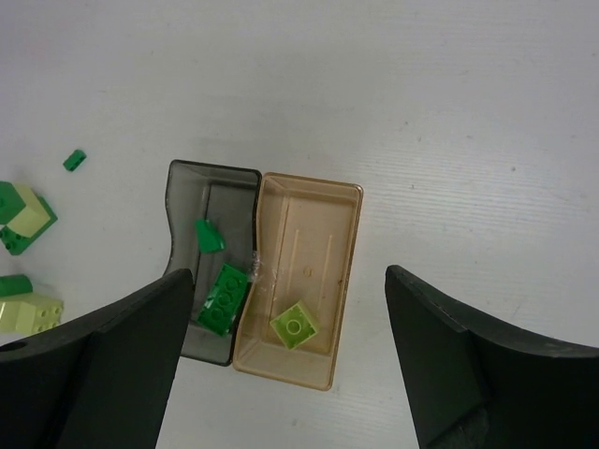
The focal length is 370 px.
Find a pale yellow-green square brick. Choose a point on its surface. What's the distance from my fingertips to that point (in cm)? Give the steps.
Where the fingertips would meet: at (288, 275), depth ≈ 14.9 cm
Pale yellow-green square brick: at (30, 220), depth ≈ 37.7 cm
Forward = object depth - fingertip depth = 37.7 - 14.9 = 22.8 cm
Right of the fingertips ≈ -27.4 cm
Down from the fingertips ≈ -2.6 cm
Distance = √(forward² + right² + down²) = √(22.8² + (-27.4)² + (-2.6)²) = 35.7 cm
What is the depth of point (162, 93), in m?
0.38
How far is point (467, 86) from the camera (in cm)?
33.1
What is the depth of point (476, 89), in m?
0.33
